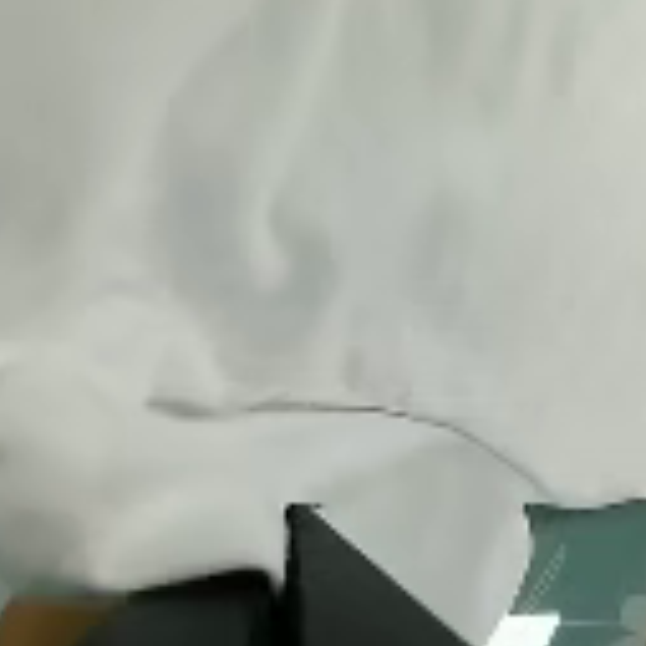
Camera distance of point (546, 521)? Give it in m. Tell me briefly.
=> The camera sees point (546, 521) at a depth of 0.344 m.
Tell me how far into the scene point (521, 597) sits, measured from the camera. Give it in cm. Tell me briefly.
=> From the viewpoint of this photo, point (521, 597) is 34.9 cm away.
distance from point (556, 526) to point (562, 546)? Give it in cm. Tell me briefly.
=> The vector from point (556, 526) to point (562, 546) has a length of 1.1 cm.
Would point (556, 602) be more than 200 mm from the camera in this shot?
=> Yes
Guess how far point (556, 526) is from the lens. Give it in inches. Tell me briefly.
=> Point (556, 526) lies at roughly 13.8 in from the camera.
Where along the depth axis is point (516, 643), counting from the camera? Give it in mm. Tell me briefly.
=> Relative to the camera, point (516, 643) sits at a depth of 358 mm.
